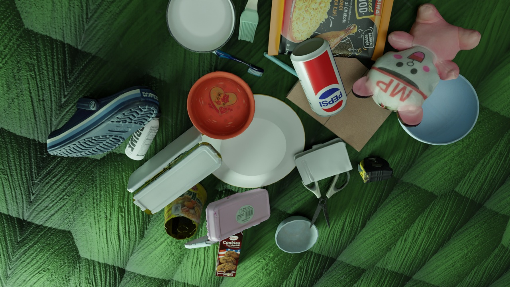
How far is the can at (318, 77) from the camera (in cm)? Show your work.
Opposite edges: (306, 40), (332, 115)
True size: about 14.5 cm
Size in pixels = sqrt((332 - 306)^2 + (115 - 40)^2) = 79 px
Focal length: about 370 px
Depth = focal length * true size / size in pixels = 370 * 14.5 / 79 = 67.9 cm
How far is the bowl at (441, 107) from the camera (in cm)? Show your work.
Opposite edges: (471, 83), (417, 140)
True size: about 15.6 cm
Size in pixels = sqrt((471 - 417)^2 + (140 - 83)^2) = 79 px
Depth = focal length * true size / size in pixels = 370 * 15.6 / 79 = 73.1 cm
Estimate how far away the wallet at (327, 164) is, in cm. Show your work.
Opposite edges: (297, 169), (347, 152)
True size: about 11.6 cm
Size in pixels = sqrt((347 - 297)^2 + (169 - 152)^2) = 53 px
Depth = focal length * true size / size in pixels = 370 * 11.6 / 53 = 81.0 cm
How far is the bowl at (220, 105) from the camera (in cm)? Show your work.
Opposite edges: (220, 71), (221, 139)
True size: about 13.3 cm
Size in pixels = sqrt((221 - 220)^2 + (139 - 71)^2) = 68 px
Depth = focal length * true size / size in pixels = 370 * 13.3 / 68 = 72.4 cm
